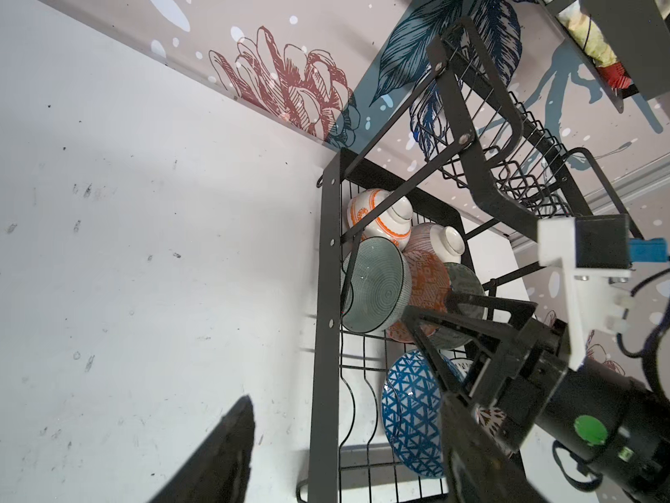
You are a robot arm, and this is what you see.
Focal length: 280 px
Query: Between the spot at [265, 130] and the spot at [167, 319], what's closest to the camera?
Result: the spot at [167, 319]
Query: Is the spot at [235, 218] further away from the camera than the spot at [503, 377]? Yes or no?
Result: yes
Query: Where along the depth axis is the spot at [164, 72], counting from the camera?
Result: ~389 millimetres
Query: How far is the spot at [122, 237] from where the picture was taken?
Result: ~285 millimetres
